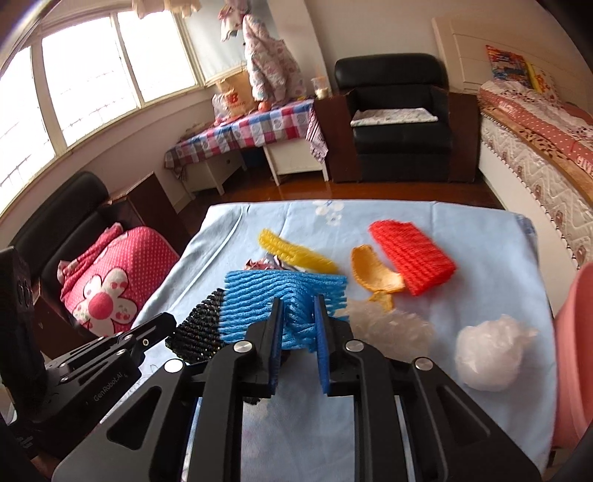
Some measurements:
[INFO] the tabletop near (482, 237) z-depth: 212 millimetres
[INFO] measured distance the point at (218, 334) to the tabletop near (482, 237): 300 millimetres
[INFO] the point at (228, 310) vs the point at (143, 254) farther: the point at (143, 254)
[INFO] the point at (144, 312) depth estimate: 268 millimetres
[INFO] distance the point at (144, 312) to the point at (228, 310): 219 millimetres
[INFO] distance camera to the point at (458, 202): 977 millimetres
